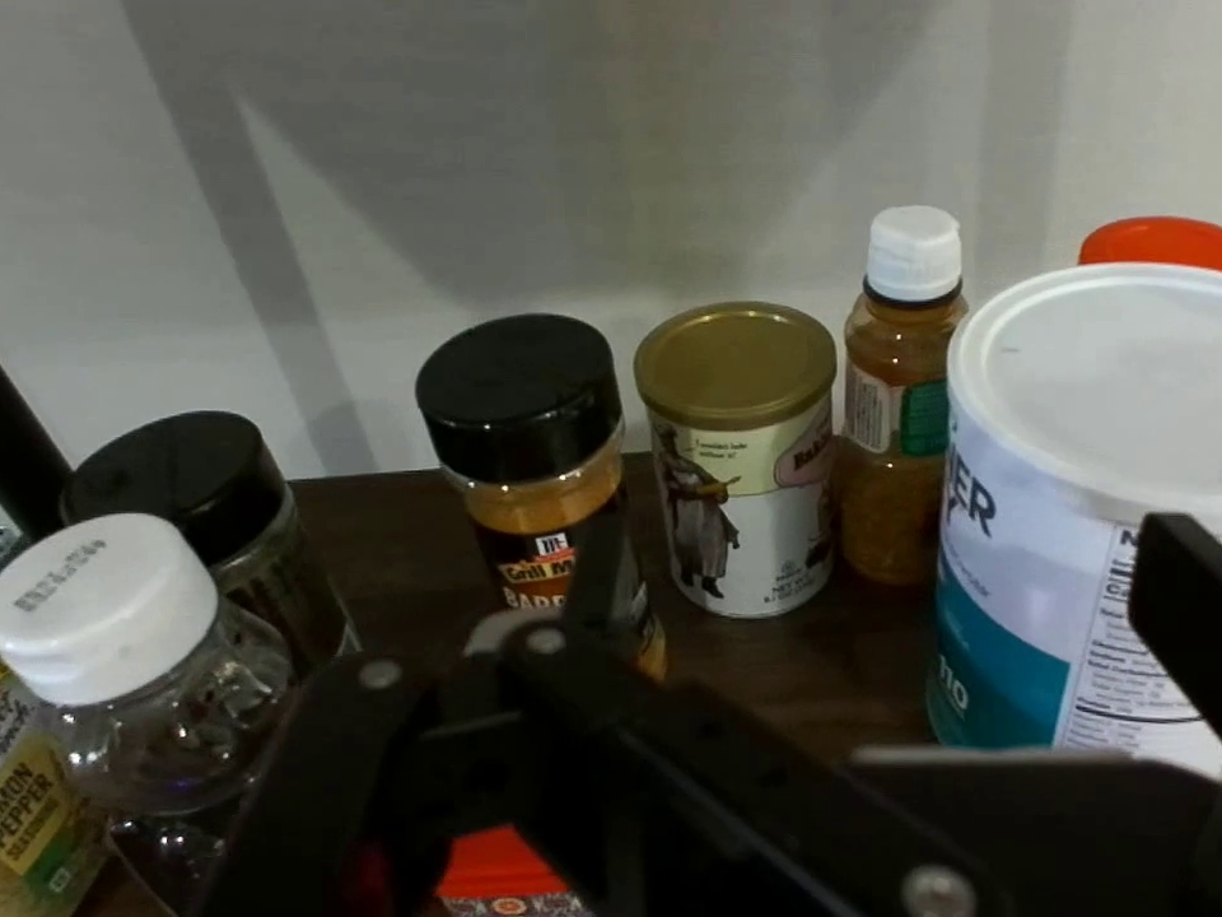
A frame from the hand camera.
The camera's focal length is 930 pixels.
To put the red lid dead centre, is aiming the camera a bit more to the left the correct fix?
No.
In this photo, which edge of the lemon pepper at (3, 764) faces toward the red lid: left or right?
Right.
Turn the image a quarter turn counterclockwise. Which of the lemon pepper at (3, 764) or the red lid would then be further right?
The lemon pepper.
